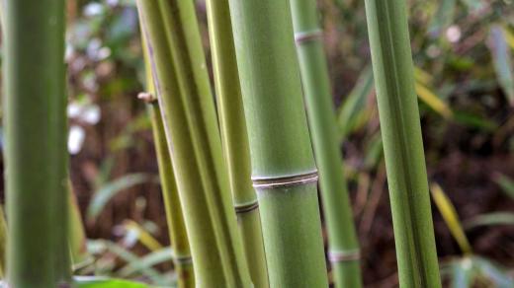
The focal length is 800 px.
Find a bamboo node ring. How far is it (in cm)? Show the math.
Pixel: (285, 180)
Opposite edges: (253, 184), (317, 177)
Span in pixels = √((317 - 253)² + (184 - 177)²) = 64 px
Actual span ≈ 4.1 cm
Distance from the camera = focal length × actual span / span in pixels = 800 × 4.1 / 64 = 51.2 cm
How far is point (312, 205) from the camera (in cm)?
51.4
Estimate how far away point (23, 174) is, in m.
0.422
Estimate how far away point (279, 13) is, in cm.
49.3
